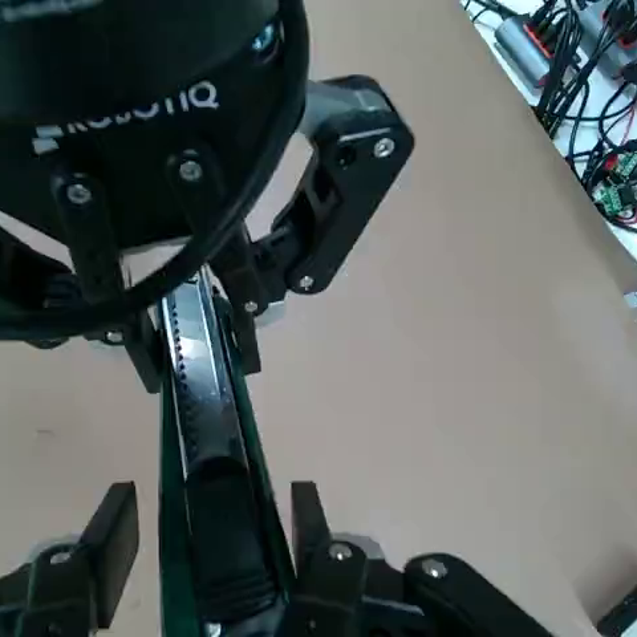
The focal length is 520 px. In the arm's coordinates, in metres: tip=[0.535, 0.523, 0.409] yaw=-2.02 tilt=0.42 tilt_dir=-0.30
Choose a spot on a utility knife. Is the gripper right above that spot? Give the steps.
Utility knife: pixel (211, 445)
Where the gripper would land: (215, 500)
Error right in the image ≈ 0.002 m
Error up in the image ≈ 0.015 m
Image right, in the arm's axes = (cos(yaw), sin(yaw)) = (cos(-2.02), sin(-2.02)) = (-0.434, -0.901)
Image up, in the arm's axes = (-sin(yaw), cos(yaw)) = (0.901, -0.434)
Move = error right × image right + error up × image up = 0.002 × (-0.434, -0.901) + 0.015 × (0.901, -0.434) = (0.013, -0.008) m
Target = tip + move = (0.535, 0.523) + (0.013, -0.008) = (0.548, 0.515) m
Distance to move = √(0.013² + (-0.008)²) = 0.015 m
Lined up (within 0.02 m)? 0.015 < 0.02, so yes
